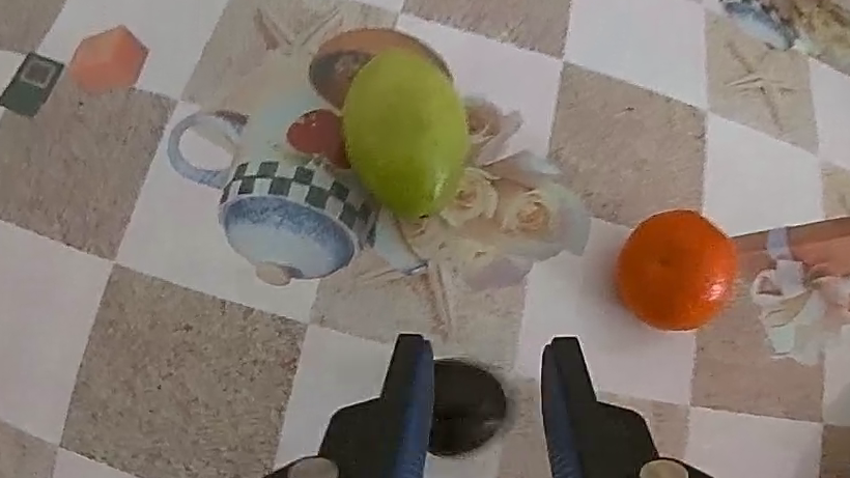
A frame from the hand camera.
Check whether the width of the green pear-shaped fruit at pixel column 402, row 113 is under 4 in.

Yep

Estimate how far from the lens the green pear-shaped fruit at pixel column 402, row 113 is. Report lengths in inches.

7.3

